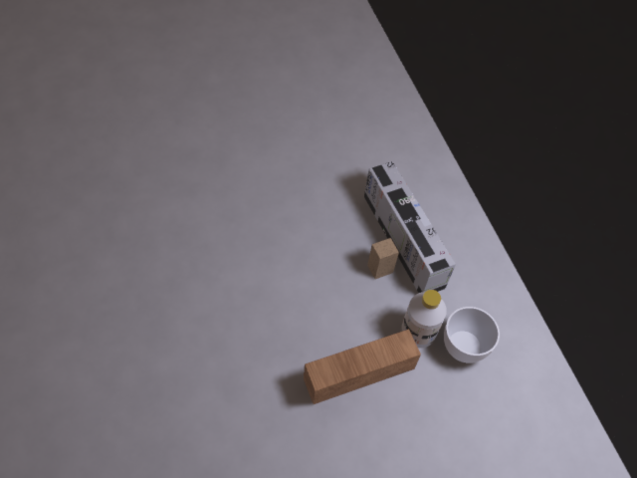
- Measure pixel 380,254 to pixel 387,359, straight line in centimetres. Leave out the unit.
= 20
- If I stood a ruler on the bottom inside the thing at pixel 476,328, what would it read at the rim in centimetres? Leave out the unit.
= 6
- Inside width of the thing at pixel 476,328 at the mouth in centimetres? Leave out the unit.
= 9
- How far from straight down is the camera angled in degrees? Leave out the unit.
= 33
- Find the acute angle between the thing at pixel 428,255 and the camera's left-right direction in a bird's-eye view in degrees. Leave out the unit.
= 67
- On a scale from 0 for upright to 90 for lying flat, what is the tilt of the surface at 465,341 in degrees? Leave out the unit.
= 90
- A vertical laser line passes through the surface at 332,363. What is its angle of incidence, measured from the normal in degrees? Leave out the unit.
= 0
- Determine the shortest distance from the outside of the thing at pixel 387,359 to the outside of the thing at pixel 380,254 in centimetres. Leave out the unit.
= 14
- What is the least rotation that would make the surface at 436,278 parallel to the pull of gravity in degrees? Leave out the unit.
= 0
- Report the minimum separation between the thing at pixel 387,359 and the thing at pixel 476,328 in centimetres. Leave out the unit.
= 6
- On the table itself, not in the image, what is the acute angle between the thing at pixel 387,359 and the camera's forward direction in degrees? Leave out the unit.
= 65
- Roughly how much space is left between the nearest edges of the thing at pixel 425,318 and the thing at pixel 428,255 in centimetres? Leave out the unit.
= 4
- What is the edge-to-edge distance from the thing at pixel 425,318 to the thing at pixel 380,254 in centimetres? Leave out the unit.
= 9
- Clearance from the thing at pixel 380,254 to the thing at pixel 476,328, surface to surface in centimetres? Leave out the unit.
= 15
